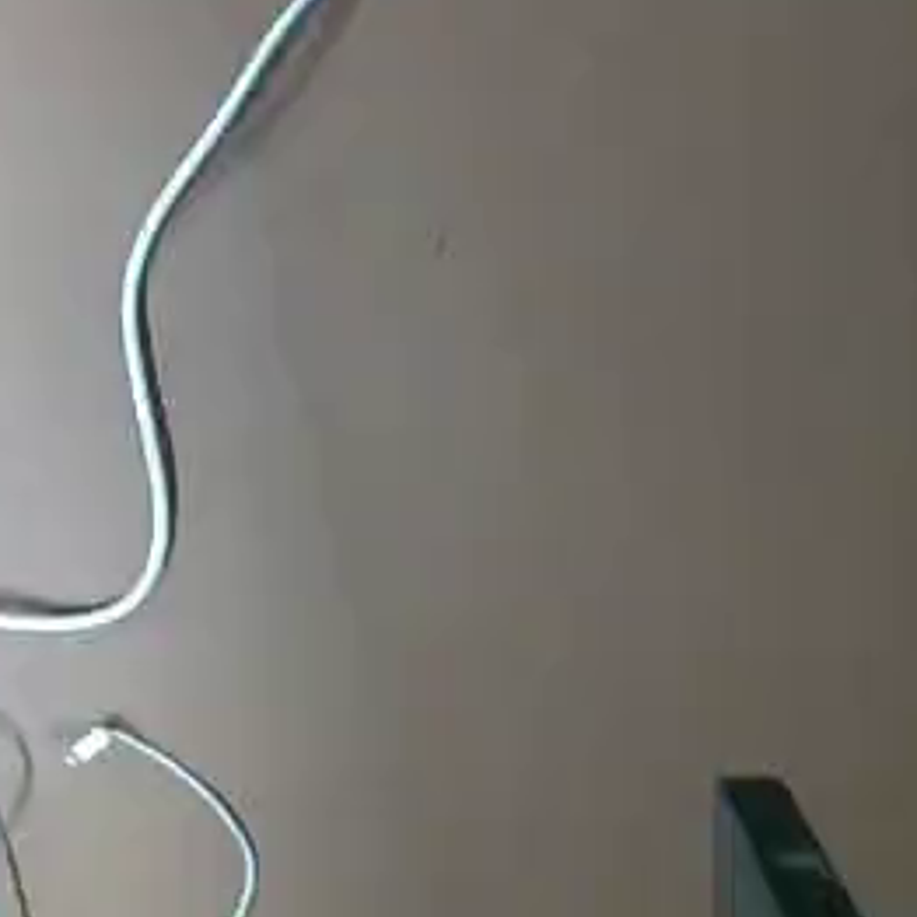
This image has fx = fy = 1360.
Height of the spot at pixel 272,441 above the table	0.0 cm
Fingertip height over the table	49.0 cm
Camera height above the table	63.6 cm
